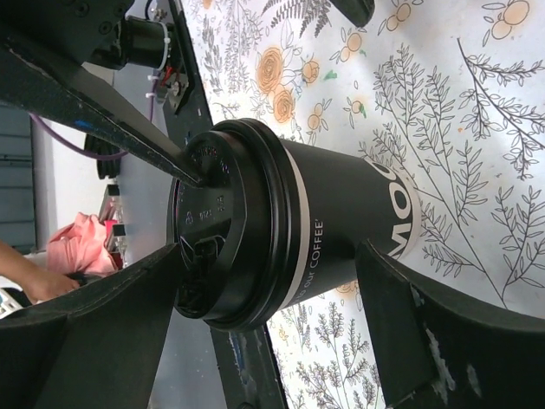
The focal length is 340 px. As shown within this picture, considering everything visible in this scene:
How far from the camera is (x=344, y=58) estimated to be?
0.233 m

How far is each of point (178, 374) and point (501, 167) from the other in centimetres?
54.1

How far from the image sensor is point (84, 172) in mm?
2338

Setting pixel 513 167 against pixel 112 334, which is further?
pixel 513 167

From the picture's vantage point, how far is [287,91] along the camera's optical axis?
0.285 metres

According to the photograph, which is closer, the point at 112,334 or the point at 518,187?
the point at 112,334

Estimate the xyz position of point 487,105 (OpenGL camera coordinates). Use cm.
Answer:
(10.2, 4.7, -16.1)

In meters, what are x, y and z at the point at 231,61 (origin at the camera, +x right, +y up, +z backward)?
(-0.043, 0.150, -0.359)

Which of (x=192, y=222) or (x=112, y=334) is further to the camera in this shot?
(x=192, y=222)

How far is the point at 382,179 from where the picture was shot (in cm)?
17.4

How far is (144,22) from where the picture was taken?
46.2cm

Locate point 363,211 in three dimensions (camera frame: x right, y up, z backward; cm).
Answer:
(4.0, -0.3, -15.1)

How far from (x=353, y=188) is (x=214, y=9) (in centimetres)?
33.8

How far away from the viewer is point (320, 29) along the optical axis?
9.90 inches

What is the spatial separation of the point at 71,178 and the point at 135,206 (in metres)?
1.905

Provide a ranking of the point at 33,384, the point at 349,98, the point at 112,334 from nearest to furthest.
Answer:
1. the point at 33,384
2. the point at 112,334
3. the point at 349,98

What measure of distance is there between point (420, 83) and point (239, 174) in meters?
0.130

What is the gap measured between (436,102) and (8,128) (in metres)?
2.773

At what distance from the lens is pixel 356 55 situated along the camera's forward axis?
0.736 ft

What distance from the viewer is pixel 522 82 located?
15.0 centimetres

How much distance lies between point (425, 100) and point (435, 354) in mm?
149

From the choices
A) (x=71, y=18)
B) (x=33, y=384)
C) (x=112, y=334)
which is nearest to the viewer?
(x=33, y=384)

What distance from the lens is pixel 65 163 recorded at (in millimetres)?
2304
